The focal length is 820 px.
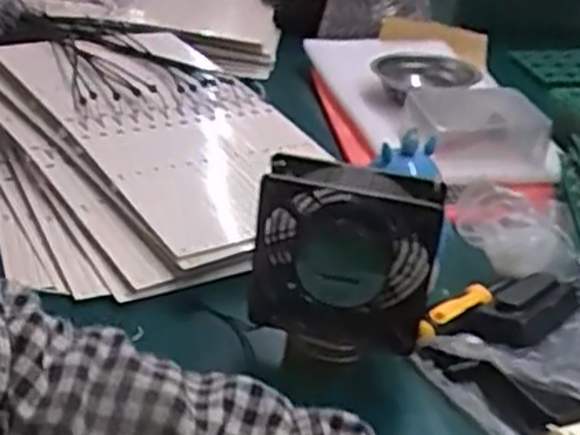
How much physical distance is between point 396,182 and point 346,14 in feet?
1.98

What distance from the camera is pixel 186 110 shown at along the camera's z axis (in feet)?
2.71

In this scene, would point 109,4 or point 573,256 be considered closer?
point 573,256

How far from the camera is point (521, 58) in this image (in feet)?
3.69

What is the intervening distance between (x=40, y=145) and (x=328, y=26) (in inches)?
18.61

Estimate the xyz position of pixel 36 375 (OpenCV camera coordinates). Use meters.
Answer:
(-0.095, 0.059, 0.302)

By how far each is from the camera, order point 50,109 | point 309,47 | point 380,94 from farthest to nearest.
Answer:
point 309,47, point 380,94, point 50,109

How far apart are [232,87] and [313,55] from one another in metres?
0.22

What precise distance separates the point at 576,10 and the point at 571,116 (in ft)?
1.69

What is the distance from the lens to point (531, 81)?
3.696ft

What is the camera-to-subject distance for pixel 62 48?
0.89 meters

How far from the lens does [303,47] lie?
1063mm

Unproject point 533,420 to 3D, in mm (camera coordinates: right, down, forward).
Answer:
(162, 135, 551)

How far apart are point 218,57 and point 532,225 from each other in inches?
20.87

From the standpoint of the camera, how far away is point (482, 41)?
1121 millimetres

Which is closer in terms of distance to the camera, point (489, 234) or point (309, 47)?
point (489, 234)

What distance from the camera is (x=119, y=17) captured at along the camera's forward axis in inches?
42.50

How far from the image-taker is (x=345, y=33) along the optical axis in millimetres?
1104

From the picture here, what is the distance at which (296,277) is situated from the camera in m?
0.56

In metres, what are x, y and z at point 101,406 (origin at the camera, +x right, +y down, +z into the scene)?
(-0.072, 0.073, 0.310)

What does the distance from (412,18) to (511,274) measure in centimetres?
52.1

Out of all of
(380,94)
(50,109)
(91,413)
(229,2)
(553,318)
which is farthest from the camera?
(229,2)

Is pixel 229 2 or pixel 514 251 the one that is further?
pixel 229 2
